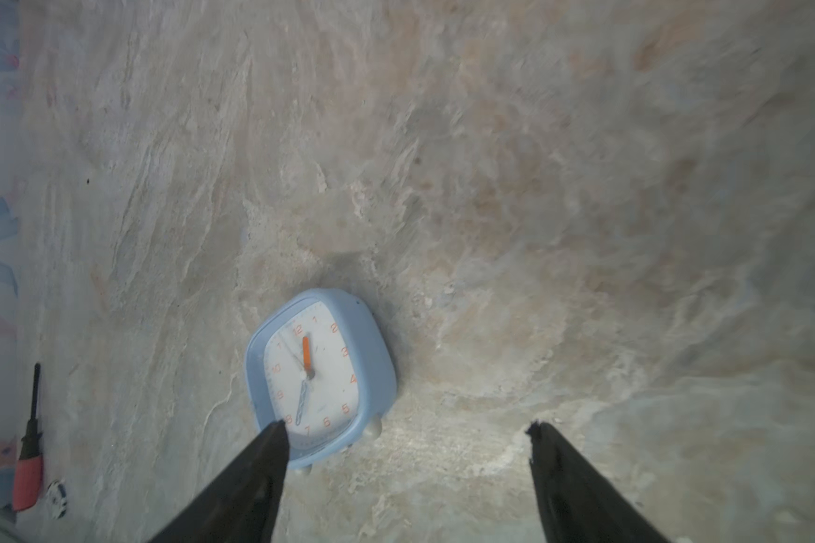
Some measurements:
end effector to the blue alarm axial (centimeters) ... 9.4
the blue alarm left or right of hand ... left
